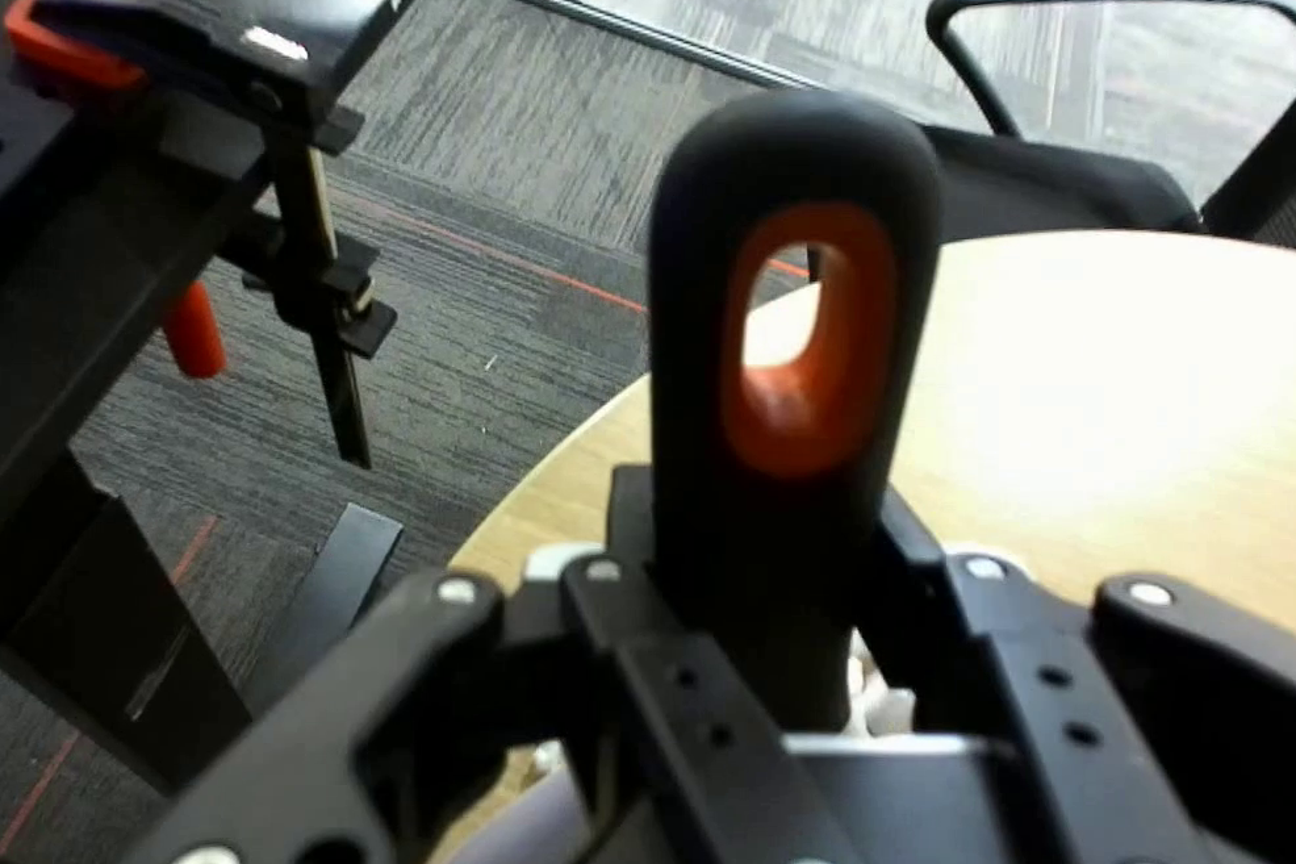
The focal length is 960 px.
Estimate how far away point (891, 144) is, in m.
0.10
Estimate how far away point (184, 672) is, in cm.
64.2
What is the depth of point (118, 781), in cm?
102.2
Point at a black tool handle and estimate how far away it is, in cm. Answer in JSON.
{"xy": [805, 168], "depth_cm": 10.0}
